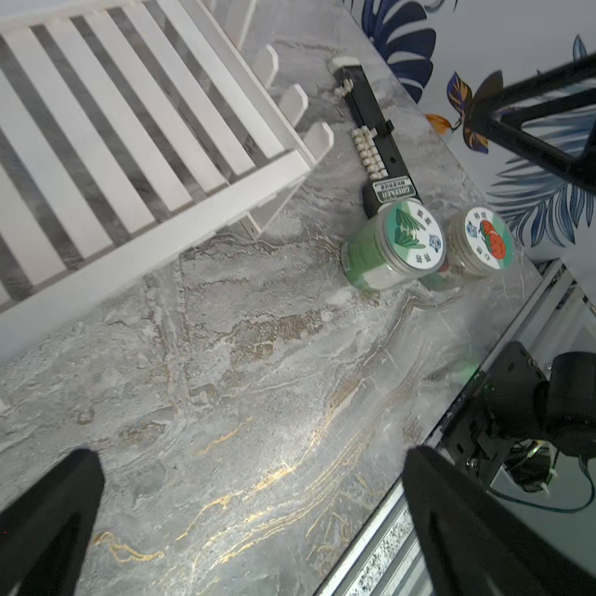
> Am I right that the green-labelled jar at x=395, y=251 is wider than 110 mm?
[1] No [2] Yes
1
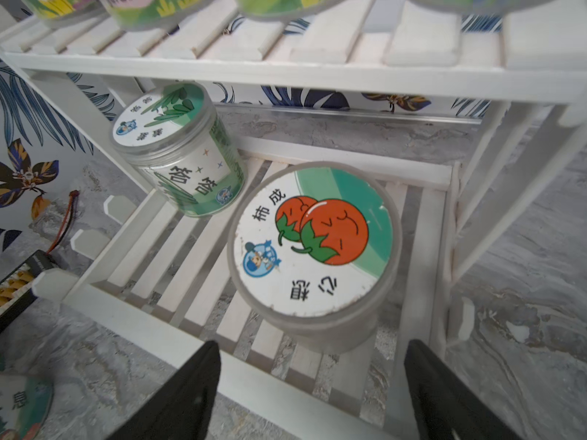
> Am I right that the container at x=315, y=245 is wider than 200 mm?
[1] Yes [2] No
2
